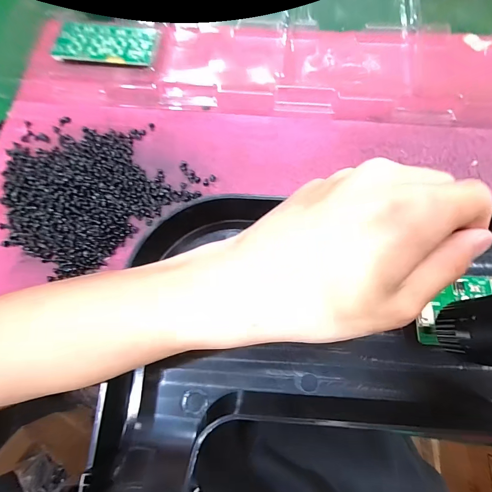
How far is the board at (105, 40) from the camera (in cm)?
30.3
